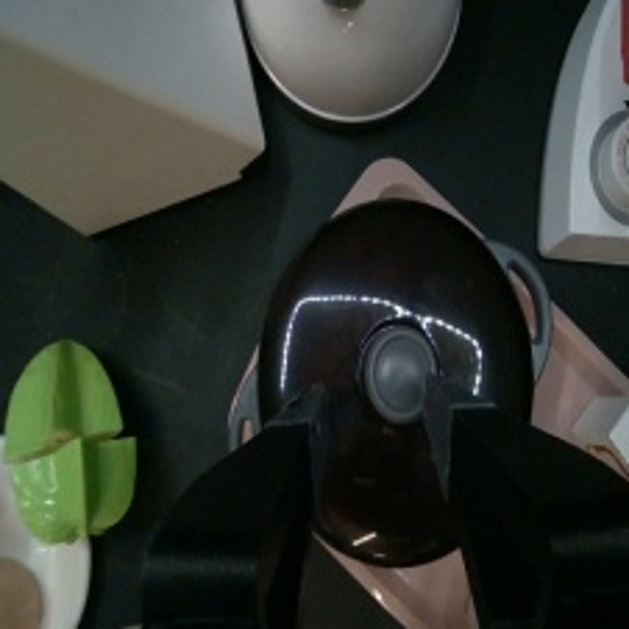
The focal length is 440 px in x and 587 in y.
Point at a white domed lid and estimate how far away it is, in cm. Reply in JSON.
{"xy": [354, 43], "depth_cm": 21.3}
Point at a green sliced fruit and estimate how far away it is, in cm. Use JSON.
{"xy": [70, 455], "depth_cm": 19.2}
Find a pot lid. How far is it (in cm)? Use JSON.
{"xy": [385, 371], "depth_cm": 15.9}
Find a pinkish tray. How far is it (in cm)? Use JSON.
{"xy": [566, 382], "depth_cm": 24.6}
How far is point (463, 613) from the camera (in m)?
0.237
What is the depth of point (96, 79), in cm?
15.1
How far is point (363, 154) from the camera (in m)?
0.252
